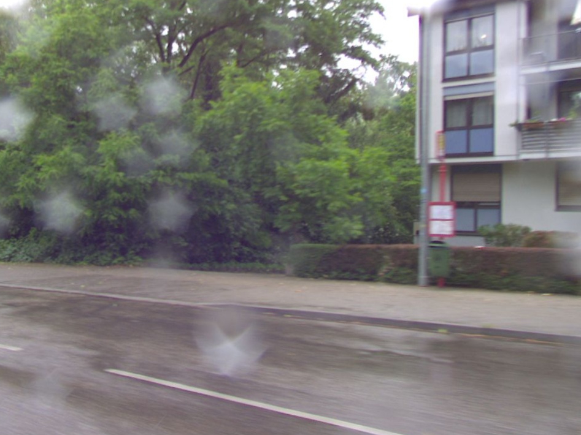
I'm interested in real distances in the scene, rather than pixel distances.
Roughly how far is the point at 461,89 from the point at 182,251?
1128 cm

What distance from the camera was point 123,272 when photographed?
17.3m

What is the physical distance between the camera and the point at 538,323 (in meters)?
9.95

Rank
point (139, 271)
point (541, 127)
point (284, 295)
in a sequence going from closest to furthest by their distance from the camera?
point (284, 295)
point (139, 271)
point (541, 127)

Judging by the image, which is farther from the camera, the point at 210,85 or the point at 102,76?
the point at 210,85

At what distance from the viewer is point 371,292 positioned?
13478 millimetres

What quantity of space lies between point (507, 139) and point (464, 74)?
108 inches

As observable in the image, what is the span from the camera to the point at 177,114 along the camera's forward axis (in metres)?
19.3

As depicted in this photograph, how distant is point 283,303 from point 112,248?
8.90 metres

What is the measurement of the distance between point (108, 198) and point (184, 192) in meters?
3.00

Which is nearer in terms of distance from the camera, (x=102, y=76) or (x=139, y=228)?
(x=102, y=76)

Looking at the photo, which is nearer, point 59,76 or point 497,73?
point 59,76

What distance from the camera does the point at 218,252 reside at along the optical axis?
2282cm

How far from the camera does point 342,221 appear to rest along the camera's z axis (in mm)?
16401

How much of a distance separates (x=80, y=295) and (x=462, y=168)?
15.8 meters

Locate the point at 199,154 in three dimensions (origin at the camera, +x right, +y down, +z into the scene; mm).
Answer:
(-2860, -1928, 19011)

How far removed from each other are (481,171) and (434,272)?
10.9 metres

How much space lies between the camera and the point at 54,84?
1852 centimetres

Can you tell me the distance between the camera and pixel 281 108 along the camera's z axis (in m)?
17.1

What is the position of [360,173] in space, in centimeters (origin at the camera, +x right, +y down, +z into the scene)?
(188, -121, 1787)

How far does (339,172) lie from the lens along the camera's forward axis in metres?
15.3

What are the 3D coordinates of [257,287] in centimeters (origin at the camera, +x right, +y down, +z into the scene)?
(-79, 157, 1416)

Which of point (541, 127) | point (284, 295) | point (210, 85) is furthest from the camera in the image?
point (210, 85)
